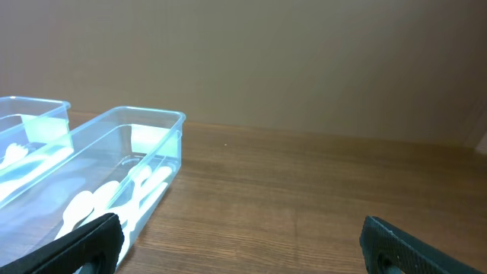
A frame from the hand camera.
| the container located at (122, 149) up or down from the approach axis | Down |
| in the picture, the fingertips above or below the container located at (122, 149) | Below |
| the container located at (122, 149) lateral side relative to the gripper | Left |
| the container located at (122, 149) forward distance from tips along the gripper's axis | 33.0 cm |
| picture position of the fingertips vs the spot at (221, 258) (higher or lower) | Higher |
